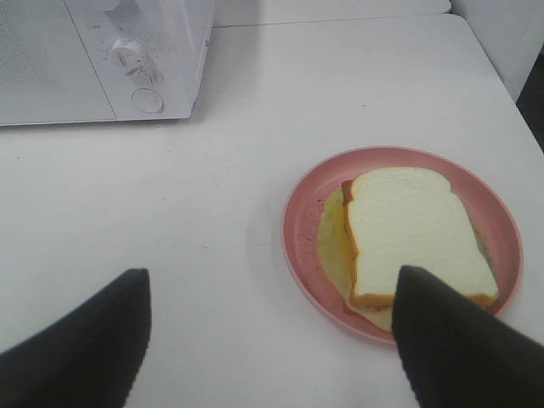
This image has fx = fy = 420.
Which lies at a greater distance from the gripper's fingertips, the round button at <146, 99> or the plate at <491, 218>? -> round button
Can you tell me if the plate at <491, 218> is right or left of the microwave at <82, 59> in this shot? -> right
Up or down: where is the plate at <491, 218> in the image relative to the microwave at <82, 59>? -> down
